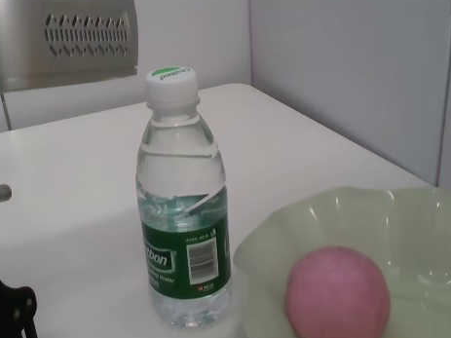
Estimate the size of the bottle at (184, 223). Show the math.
True size ~ 18.3 cm
Opposite edges: (170, 67), (194, 327)
Apparent size = sqrt((194 - 170)**2 + (327 - 67)**2) = 261 px
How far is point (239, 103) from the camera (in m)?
0.817
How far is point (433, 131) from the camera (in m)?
0.555
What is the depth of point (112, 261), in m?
0.501
